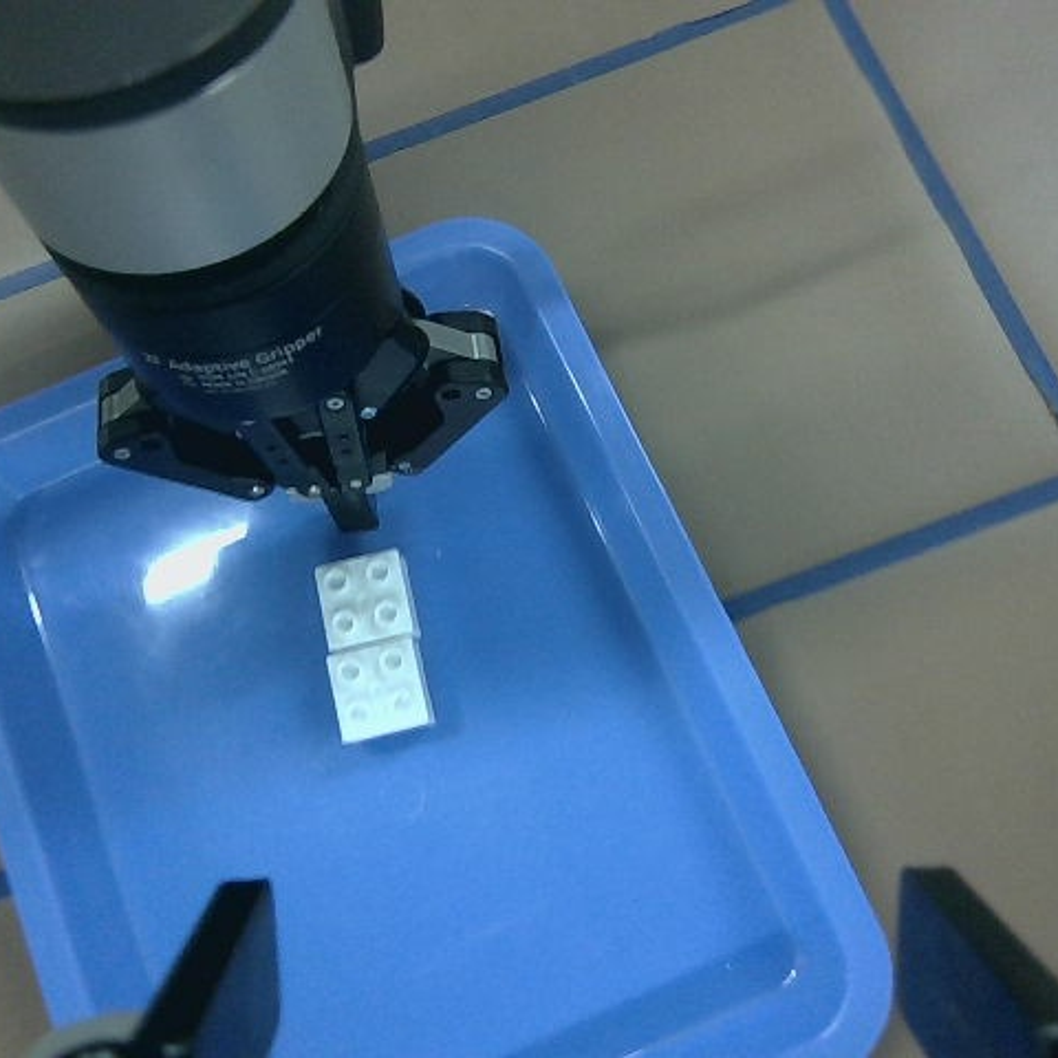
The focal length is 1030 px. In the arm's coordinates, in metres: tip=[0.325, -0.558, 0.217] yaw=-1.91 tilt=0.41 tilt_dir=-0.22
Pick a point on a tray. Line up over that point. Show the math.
Tray: at (596, 865)
Where the gripper would land: (574, 863)
Gap right in the picture ≈ 0.008 m
Gap up in the picture ≈ 0.000 m
Picture right, in the arm's axes = (cos(yaw), sin(yaw)) = (cos(-1.91), sin(-1.91)) = (-0.333, -0.943)
Picture up, in the arm's axes = (-sin(yaw), cos(yaw)) = (0.943, -0.333)
Move = gap right * picture right + gap up * picture up = 0.008 * (-0.333, -0.943) + 0.000 * (0.943, -0.333) = (-0.003, -0.008) m
Goal = tip + move = (0.325, -0.558) + (-0.003, -0.008) = (0.322, -0.566) m
Distance to move = sqrt((-0.003)^2 + (-0.008)^2) = 0.009 m
Lined up before the move (within 0.02 m)? 0.009 < 0.02, so yes
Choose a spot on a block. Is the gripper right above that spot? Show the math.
Block: at (375, 677)
Where the gripper would land: (574, 863)
Gap right in the picture ≈ -0.070 m
Gap up in the picture ≈ 0.066 m
Picture right, in the arm's axes = (cos(yaw), sin(yaw)) = (cos(-1.91), sin(-1.91)) = (-0.333, -0.943)
Picture up, in the arm's axes = (-sin(yaw), cos(yaw)) = (0.943, -0.333)
Move = gap right * picture right + gap up * picture up = -0.070 * (-0.333, -0.943) + 0.066 * (0.943, -0.333) = (0.086, 0.044) m
Goal = tip + move = (0.325, -0.558) + (0.086, 0.044) = (0.411, -0.514) m
Distance to move = sqrt(0.086^2 + 0.044^2) = 0.097 m
Lined up (within 0.02 m)? 0.097 >= 0.02, so no
